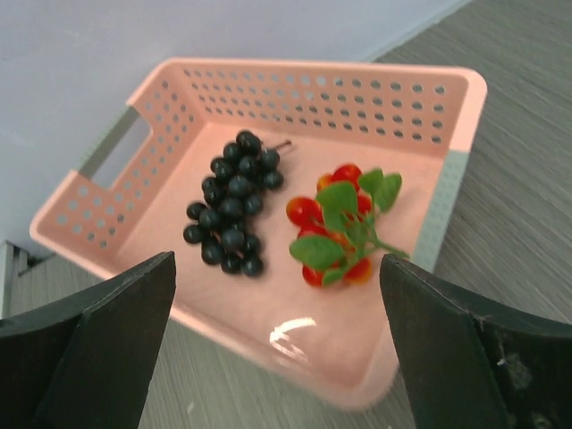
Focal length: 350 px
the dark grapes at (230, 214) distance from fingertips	14 cm.
